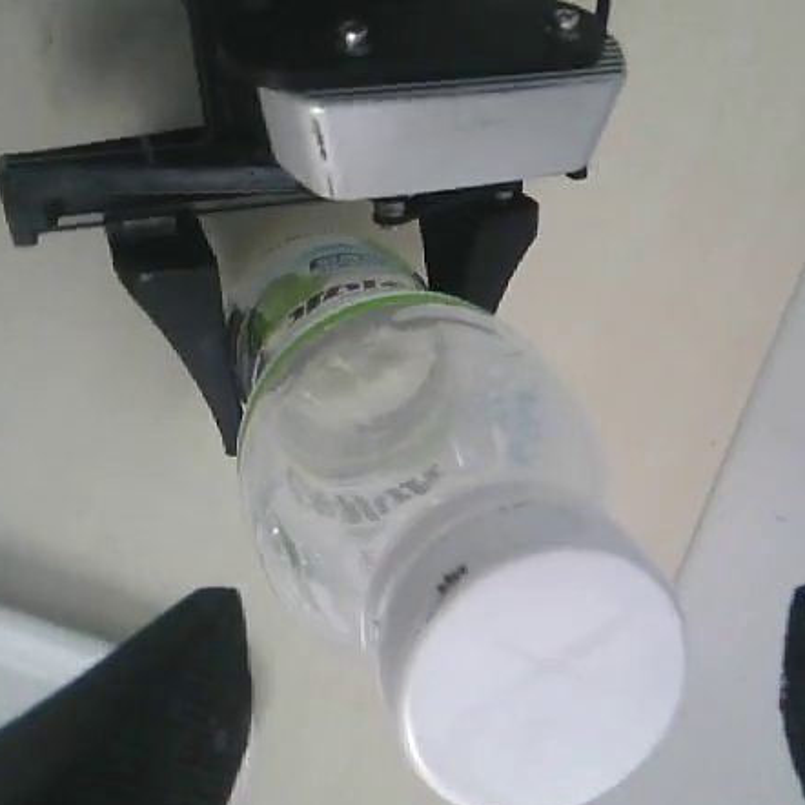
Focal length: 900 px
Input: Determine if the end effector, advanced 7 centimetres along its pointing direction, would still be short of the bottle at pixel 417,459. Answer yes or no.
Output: no
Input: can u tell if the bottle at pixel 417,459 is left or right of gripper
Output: left
